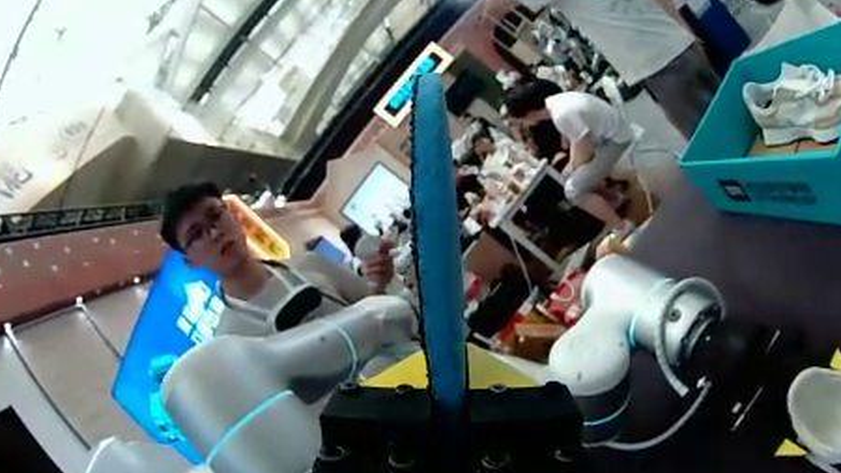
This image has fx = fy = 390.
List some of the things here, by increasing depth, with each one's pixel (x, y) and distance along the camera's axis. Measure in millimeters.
1. blue sign: [182, 311]; 1133 mm
2. white chair: [655, 150]; 2804 mm
3. monitor: [382, 195]; 7653 mm

